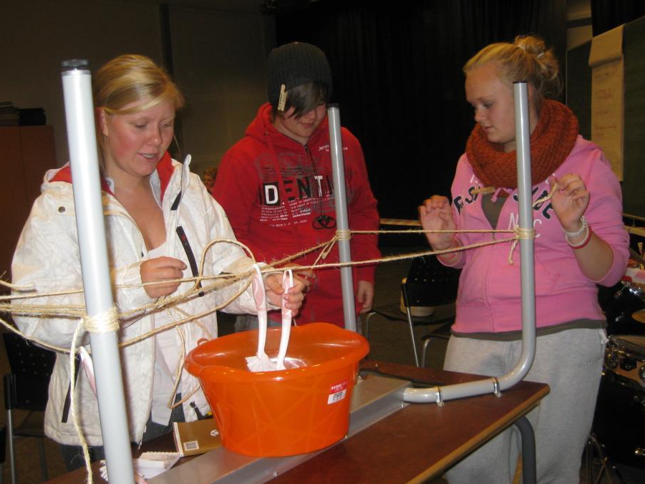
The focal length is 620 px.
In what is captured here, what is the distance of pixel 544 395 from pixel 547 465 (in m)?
0.21

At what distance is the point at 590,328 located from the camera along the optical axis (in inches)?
54.1

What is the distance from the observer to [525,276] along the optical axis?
1240 mm

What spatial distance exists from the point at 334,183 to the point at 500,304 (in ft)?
1.56

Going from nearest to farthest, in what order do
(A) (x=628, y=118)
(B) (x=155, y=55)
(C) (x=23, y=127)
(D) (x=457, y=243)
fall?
(D) (x=457, y=243), (A) (x=628, y=118), (C) (x=23, y=127), (B) (x=155, y=55)

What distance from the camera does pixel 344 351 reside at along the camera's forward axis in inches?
39.0

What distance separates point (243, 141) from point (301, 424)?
1.10 metres

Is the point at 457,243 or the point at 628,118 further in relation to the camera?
the point at 628,118

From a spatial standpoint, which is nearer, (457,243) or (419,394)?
(419,394)

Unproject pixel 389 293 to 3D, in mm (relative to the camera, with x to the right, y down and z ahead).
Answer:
(606, 473, 5655)

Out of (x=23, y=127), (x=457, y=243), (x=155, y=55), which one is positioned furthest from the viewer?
(x=155, y=55)

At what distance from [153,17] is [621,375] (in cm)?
721

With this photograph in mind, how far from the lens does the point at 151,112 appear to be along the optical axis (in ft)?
4.14

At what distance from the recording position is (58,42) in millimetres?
6873

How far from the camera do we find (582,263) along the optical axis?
1.33 metres

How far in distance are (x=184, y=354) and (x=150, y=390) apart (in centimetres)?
10

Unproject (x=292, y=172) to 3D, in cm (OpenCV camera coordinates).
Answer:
(-9, -20, 180)

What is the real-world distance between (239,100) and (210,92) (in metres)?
0.44

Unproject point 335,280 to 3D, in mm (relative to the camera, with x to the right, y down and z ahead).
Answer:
(38, 114, 1850)

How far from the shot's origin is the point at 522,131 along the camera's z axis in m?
1.19

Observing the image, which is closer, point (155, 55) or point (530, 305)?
point (530, 305)

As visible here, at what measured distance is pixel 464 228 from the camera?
154cm

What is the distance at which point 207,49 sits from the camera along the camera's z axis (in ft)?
26.4
